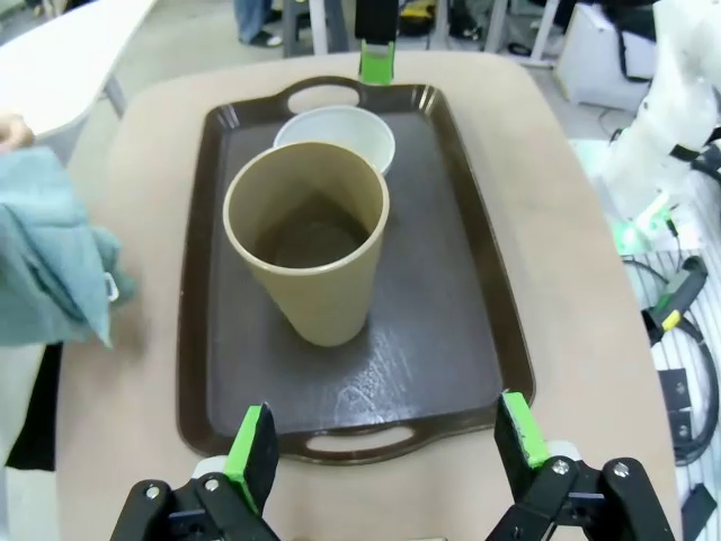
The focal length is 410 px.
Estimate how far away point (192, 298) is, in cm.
34.7
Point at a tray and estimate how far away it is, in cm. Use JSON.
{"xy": [432, 361], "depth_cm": 33.5}
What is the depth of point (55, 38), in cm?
72.9
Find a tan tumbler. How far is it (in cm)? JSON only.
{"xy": [306, 207], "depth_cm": 27.8}
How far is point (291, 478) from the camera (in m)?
0.295
